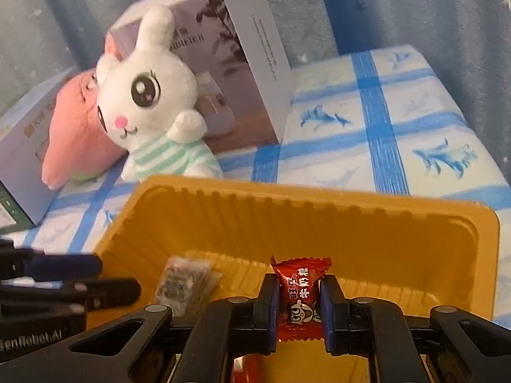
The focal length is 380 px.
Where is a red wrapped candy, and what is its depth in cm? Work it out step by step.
Location: (301, 288)
Edges: (301, 257), (301, 340)
Size in pixels = 340 - 257 = 83 px
True size ≈ 3.1 cm
Distance from the camera = focal length × true size / size in pixels = 380 × 3.1 / 83 = 14.2 cm
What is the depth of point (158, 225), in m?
0.30
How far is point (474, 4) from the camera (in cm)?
41.3
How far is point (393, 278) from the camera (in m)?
0.24
